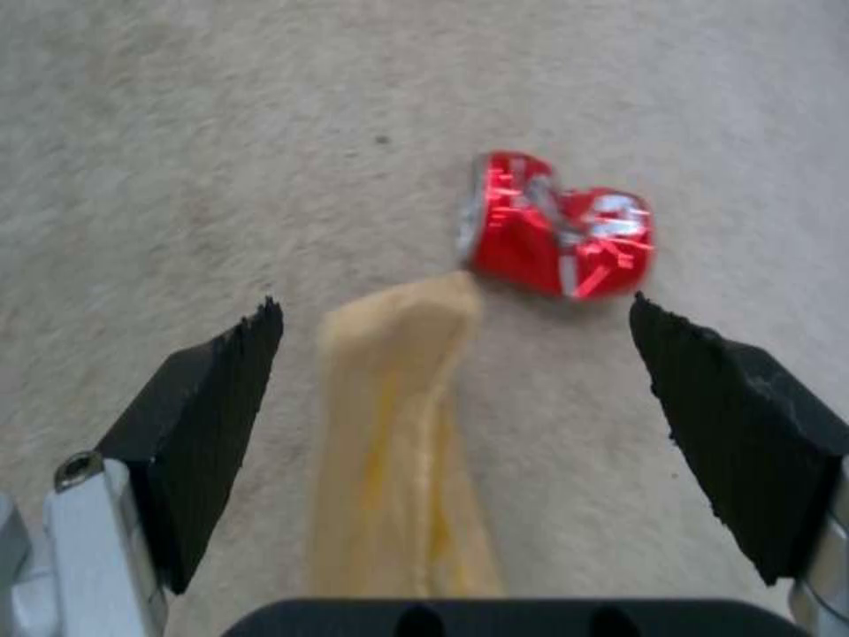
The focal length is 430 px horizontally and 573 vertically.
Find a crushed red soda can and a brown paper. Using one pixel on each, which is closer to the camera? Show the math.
Crushed red soda can: at (576, 244), depth ≈ 27.3 cm
Brown paper: at (399, 532), depth ≈ 21.9 cm
Comparison: 21.9 < 27.3
Answer: brown paper
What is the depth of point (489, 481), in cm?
25.0
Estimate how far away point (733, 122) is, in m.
0.438
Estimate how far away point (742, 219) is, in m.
0.396
